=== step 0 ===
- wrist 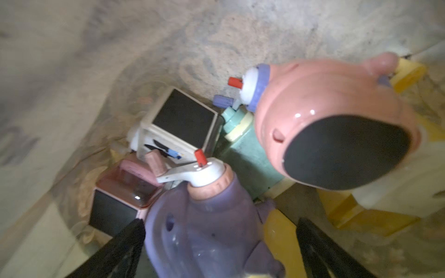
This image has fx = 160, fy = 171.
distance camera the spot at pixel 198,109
13.8 cm from the camera.

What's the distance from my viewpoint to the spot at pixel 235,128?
It's 14.5 cm away.

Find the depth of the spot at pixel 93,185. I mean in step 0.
Maybe 14.3 cm.

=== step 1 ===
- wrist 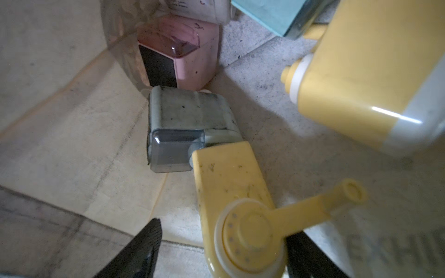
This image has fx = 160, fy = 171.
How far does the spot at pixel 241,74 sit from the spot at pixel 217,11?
Just about 6.7 cm.

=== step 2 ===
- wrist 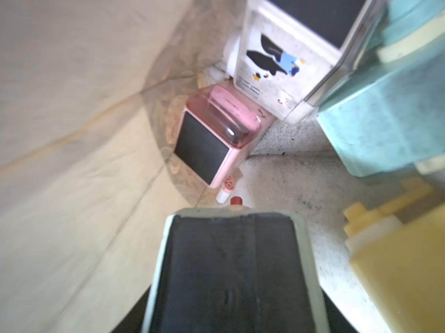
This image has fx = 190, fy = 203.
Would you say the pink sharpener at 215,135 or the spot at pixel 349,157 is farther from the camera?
The pink sharpener at 215,135, by depth.

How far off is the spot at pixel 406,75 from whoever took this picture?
That's 8.2 cm.

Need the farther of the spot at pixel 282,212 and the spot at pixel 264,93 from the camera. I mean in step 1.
The more distant is the spot at pixel 264,93.

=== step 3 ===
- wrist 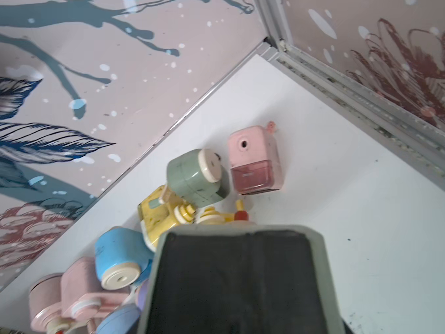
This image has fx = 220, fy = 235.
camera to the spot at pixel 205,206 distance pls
Somewhere near 36.6 cm.

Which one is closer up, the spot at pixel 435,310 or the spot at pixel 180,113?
The nearer one is the spot at pixel 435,310.

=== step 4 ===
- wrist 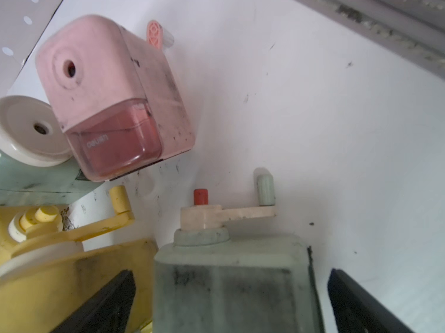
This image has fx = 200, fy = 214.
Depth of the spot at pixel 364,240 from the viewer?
It's about 11.5 cm away.

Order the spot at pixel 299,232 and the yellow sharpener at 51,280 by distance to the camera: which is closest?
The yellow sharpener at 51,280 is closer to the camera.

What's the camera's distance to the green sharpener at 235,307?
Roughly 8.3 cm.

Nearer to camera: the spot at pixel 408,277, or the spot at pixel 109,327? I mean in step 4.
That's the spot at pixel 109,327.

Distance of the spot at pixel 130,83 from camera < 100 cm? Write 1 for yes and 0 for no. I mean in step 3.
1

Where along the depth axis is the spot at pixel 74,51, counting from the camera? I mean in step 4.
The camera is 10.7 cm from the spot at pixel 74,51.

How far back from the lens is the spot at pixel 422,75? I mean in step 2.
Somewhere near 8.0 cm.

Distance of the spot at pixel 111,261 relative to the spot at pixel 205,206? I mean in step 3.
Somewhere around 14.8 cm.

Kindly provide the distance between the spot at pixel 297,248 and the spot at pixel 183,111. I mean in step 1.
Looks like 10.5 cm.

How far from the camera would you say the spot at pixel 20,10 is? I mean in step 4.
Around 29.3 cm.

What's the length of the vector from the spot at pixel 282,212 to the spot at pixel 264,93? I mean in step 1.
About 11.1 cm apart.

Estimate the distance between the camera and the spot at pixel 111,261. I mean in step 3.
Around 31.4 cm.

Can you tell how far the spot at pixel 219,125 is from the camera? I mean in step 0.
Depth: 14.3 cm.

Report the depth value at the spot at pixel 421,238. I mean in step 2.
It's 9.1 cm away.

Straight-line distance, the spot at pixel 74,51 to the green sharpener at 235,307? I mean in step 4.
Estimated: 14.0 cm.

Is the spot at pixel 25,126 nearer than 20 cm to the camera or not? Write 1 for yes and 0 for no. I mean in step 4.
1

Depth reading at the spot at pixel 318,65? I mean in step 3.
The spot at pixel 318,65 sits about 43.3 cm away.

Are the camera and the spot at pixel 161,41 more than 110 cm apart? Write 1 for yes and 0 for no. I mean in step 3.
0

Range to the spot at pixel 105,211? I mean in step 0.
14.4 cm.

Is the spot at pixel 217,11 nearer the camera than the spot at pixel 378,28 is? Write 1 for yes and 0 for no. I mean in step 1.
0

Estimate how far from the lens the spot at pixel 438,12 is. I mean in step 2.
The depth is 7.4 cm.

